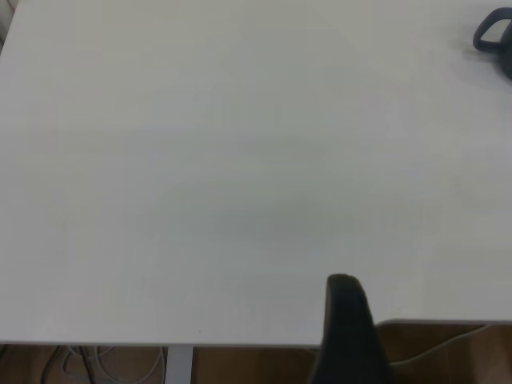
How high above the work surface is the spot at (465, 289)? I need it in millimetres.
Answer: It's 0 mm up.
